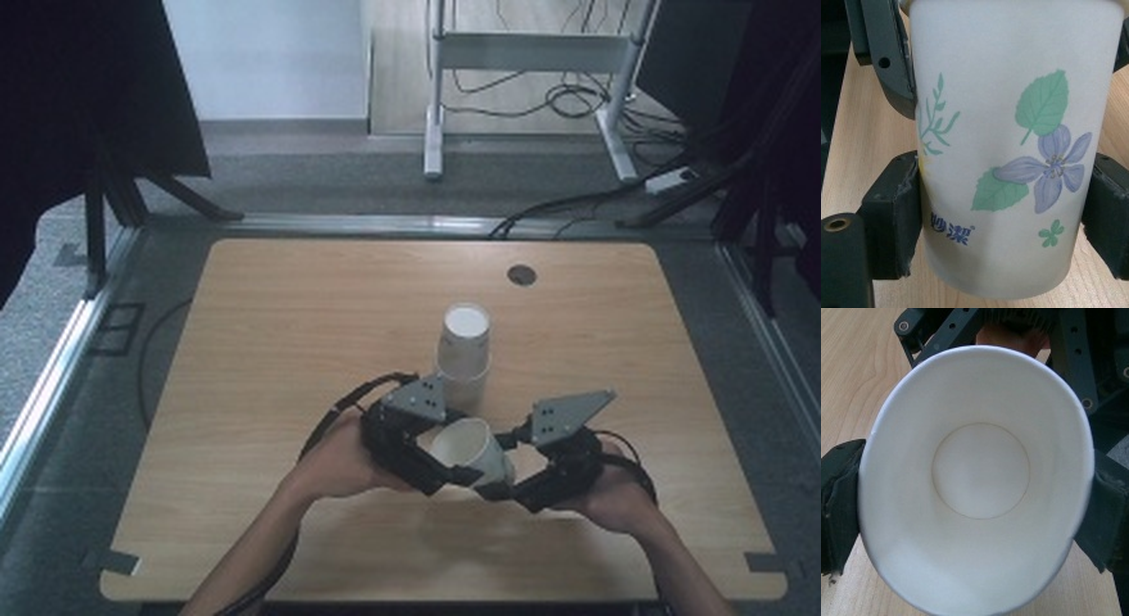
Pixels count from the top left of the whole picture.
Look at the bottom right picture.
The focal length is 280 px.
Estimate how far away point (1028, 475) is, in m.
0.10
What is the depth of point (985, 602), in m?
0.08
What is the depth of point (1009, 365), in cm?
8.2
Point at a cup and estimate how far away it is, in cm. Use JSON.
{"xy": [980, 476], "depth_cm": 11.0}
